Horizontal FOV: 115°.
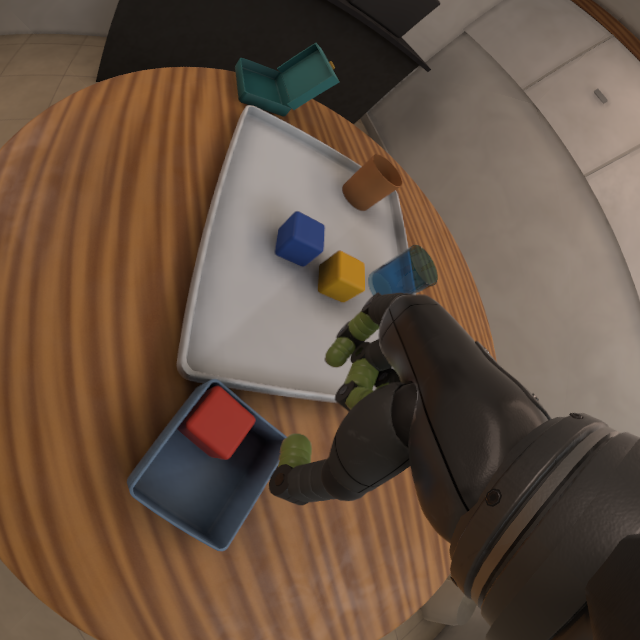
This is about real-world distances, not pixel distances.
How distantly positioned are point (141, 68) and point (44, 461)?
1804 millimetres

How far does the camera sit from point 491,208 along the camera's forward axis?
6.083 feet

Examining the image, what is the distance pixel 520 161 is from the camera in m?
1.632

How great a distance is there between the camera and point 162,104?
15.23 inches

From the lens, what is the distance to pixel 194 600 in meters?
0.213

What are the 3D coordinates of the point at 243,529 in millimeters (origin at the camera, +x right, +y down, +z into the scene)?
(-80, 219, 277)

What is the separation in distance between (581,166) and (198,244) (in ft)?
6.983

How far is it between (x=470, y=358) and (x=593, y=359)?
81.33 inches

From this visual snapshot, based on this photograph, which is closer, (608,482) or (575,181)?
(608,482)

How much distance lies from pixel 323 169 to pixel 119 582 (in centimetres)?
68.1

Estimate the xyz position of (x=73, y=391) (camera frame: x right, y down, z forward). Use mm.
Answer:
(-227, 66, 227)

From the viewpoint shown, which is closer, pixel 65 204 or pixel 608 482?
pixel 608 482

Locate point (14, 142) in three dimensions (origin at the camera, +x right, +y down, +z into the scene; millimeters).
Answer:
(-390, -227, 224)

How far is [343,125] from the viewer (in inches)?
27.66

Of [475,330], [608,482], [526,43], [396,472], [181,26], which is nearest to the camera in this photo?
[608,482]

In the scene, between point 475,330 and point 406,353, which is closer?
point 406,353

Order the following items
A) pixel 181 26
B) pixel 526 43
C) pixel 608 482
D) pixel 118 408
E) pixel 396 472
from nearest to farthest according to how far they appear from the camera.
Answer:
1. pixel 608 482
2. pixel 396 472
3. pixel 118 408
4. pixel 181 26
5. pixel 526 43

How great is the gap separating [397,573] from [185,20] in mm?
2013

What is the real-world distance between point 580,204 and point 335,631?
2.199 meters

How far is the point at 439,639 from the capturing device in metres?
1.100

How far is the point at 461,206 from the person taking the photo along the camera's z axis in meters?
2.027

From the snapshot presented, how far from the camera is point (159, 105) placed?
0.383m

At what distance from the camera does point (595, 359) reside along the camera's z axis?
54.57 inches
